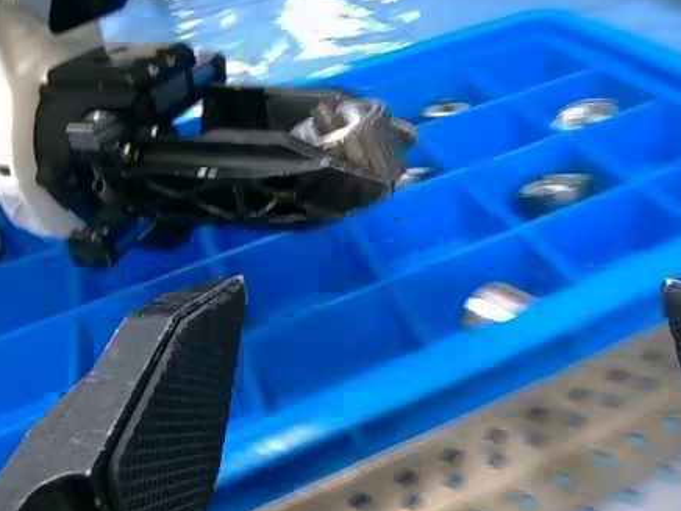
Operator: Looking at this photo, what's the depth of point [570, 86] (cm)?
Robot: Roughly 28.8 cm
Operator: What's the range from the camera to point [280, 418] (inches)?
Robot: Roughly 6.0 in
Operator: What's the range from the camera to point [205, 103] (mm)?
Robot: Roughly 221 mm
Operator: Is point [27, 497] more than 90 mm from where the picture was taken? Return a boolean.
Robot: False
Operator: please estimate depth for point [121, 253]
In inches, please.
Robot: Roughly 7.5 in
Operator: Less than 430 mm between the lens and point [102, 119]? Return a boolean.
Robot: True
